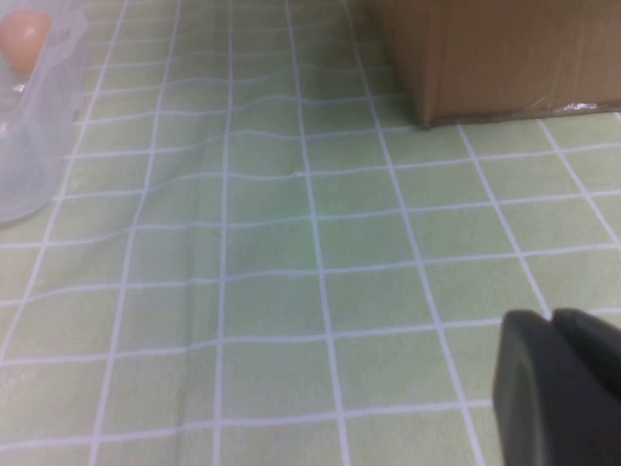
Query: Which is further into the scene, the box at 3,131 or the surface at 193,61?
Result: The surface at 193,61.
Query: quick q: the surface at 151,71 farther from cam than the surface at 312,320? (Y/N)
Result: Y.
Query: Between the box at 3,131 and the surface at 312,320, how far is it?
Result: Roughly 7.0 in.
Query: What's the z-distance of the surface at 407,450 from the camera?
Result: Roughly 9.1 in.
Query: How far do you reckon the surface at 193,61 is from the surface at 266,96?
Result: Roughly 3.2 in.
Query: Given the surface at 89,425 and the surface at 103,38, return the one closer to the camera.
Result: The surface at 89,425.
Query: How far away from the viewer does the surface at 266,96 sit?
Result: Roughly 16.9 in.
